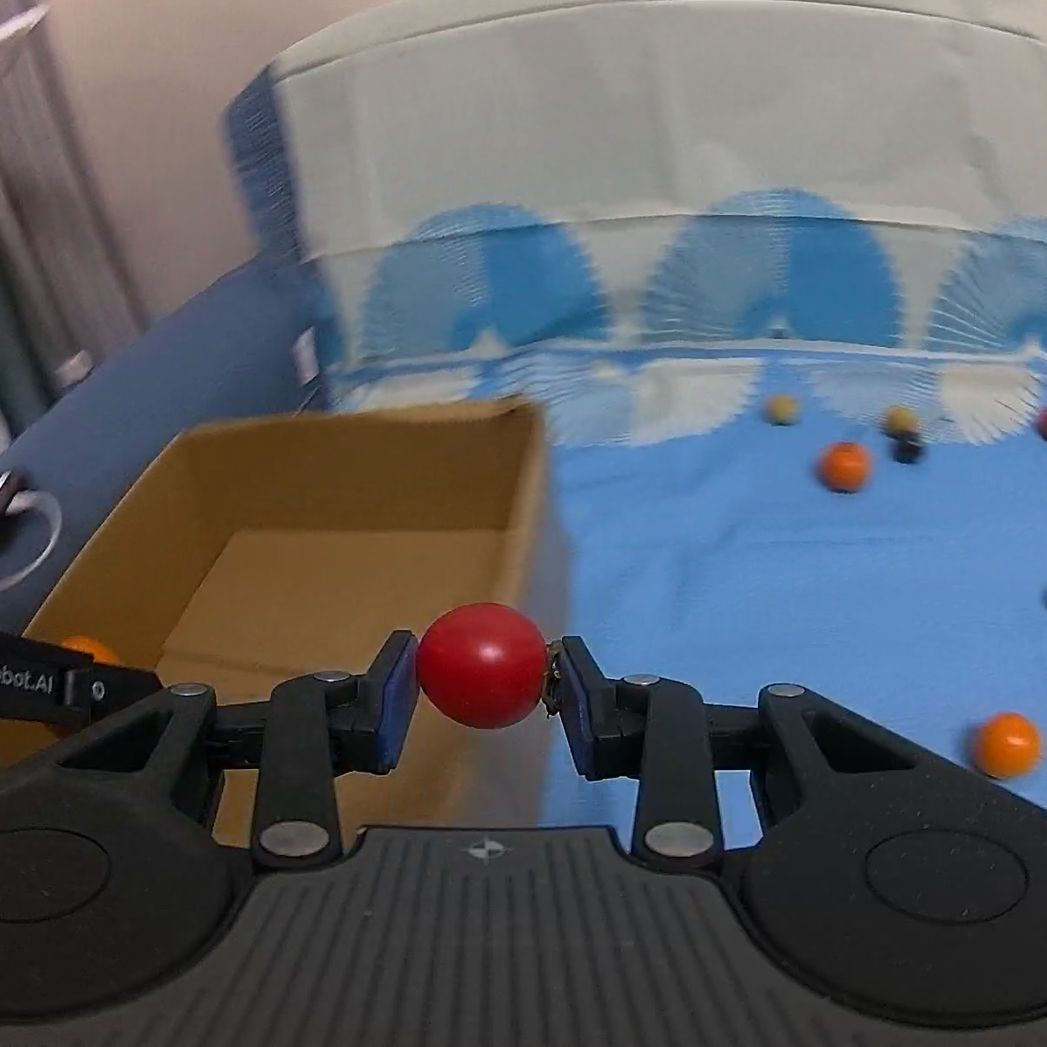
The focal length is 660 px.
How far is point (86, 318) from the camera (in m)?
0.878
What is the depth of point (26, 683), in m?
0.110
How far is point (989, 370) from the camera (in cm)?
49.6
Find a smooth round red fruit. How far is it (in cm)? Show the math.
Position in the image: (482, 664)
Endpoints: (418, 652), (546, 678)
Apparent size = √((546 - 418)² + (678 - 652)²) = 131 px
Physical size ≈ 2.6 cm
Distance = focal length × physical size / apparent size = 660 × 2.6 / 131 = 13.1 cm
